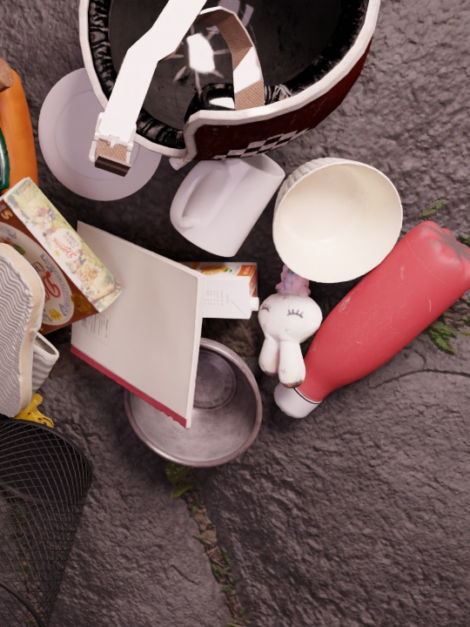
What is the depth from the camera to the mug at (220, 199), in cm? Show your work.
Opposite edges: (264, 154), (203, 250)
Real size across the view ≈ 10.6 cm
Apparent size = √((264 - 203)² + (250 - 154)²) = 114 px
Focal length ≈ 800 px
Distance from the camera = focal length · real size / apparent size = 800 · 10.6 / 114 = 74.4 cm
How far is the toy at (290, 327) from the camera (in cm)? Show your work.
Opposite edges: (300, 276), (270, 375)
Real size across the view ≈ 10.4 cm
Apparent size = √((300 - 270)² + (375 - 276)²) = 103 px
Distance from the camera = focal length · real size / apparent size = 800 · 10.4 / 103 = 80.8 cm
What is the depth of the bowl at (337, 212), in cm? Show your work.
Opposite edges: (273, 220), (402, 220)
Real size across the view ≈ 11.9 cm
Apparent size = 402 - 273 = 129 px
Distance from the camera = focal length · real size / apparent size = 800 · 11.9 / 129 = 73.8 cm
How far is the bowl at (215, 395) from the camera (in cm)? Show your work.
Opposite edges: (146, 445), (251, 370)
Real size across the view ≈ 13.7 cm
Apparent size = √((251 - 146)² + (445 - 370)²) = 129 px
Distance from the camera = focal length · real size / apparent size = 800 · 13.7 / 129 = 85.0 cm
